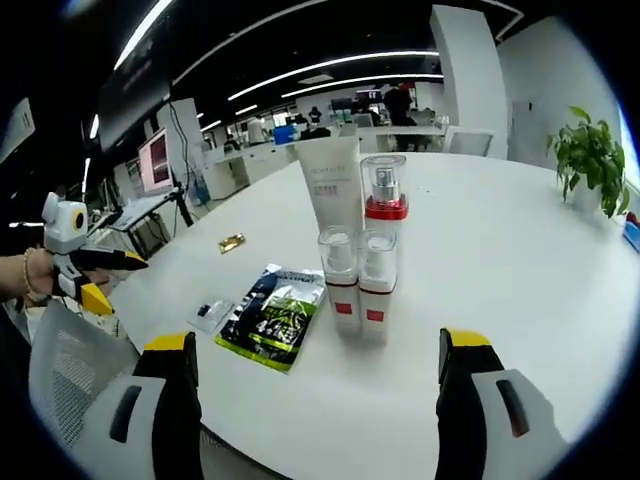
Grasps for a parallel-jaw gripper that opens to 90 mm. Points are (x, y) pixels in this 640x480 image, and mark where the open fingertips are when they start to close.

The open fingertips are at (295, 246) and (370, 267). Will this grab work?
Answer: No

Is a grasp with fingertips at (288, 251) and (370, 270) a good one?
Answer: No

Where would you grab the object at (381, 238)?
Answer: [[311, 261], [410, 277]]

